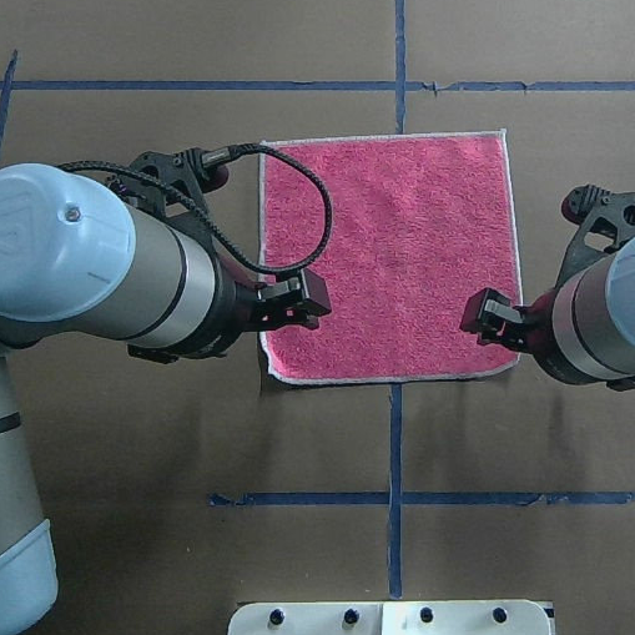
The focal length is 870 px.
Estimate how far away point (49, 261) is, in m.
0.41
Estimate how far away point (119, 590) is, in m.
0.73
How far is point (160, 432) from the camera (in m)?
0.77
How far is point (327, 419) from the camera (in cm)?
78.1
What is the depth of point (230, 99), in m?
0.90
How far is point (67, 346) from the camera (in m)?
0.80
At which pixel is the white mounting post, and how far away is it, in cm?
(389, 619), 69.0 cm
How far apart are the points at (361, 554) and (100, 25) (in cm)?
59.1
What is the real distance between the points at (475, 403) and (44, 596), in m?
0.41
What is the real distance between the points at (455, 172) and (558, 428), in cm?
26.0
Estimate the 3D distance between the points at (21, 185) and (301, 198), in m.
0.43
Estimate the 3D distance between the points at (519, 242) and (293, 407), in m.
0.26
